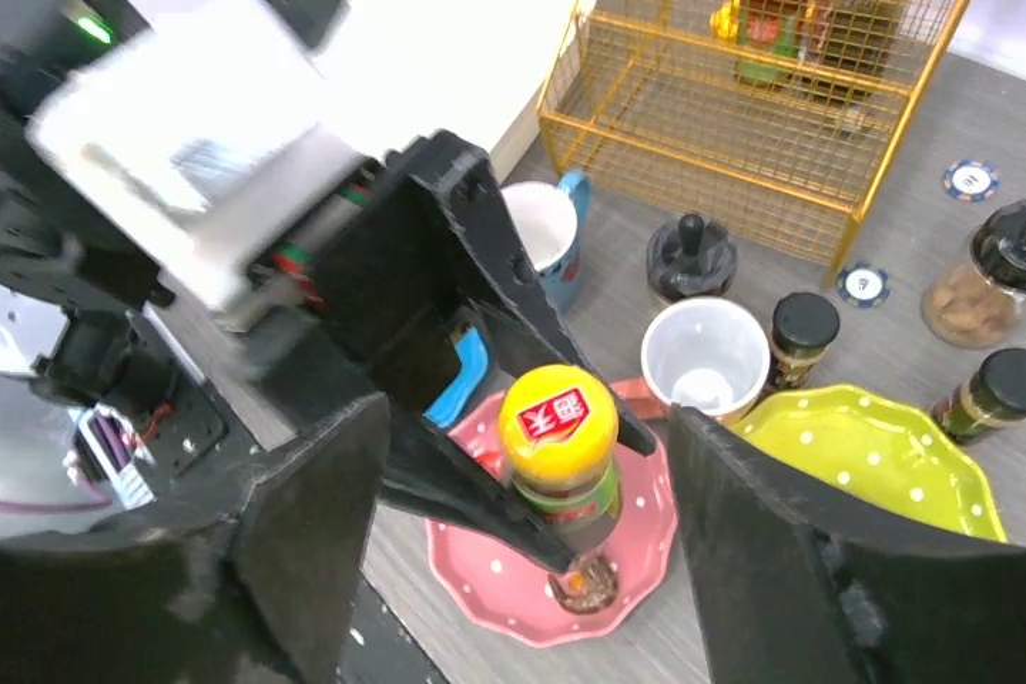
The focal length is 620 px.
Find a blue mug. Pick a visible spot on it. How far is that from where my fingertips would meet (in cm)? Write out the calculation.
Where the fingertips would meet: at (525, 413), depth ≈ 14.9 cm
Blue mug: at (549, 207), depth ≈ 48.9 cm
Ahead = object depth − fingertip depth = 48.9 − 14.9 = 34.0 cm
Right of the fingertips ≈ 1.2 cm
Down from the fingertips ≈ -12.5 cm
Straight-line distance = √(ahead² + right² + down²) = √(34.0² + 1.2² + (-12.5)²) = 36.2 cm
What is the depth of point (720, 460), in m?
0.103
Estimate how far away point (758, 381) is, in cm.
38.6
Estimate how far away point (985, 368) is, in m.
0.361
